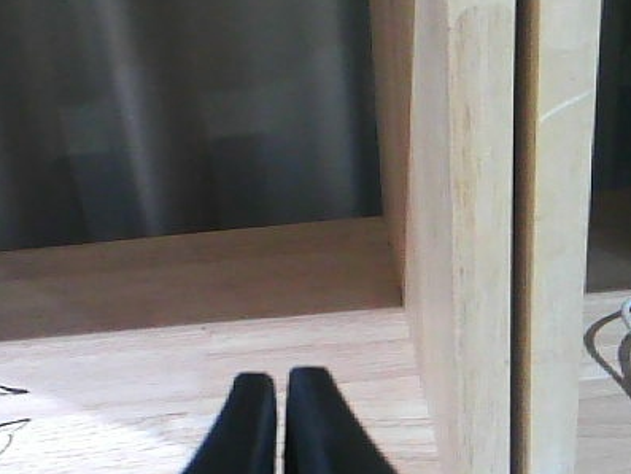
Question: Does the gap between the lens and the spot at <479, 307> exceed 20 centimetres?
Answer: yes

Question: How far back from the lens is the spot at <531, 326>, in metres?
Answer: 0.260

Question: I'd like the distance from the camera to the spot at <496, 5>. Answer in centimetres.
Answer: 21.3

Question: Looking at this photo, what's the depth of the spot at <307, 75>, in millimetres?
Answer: 602

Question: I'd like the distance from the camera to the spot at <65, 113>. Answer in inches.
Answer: 24.1

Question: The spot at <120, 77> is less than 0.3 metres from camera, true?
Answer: no

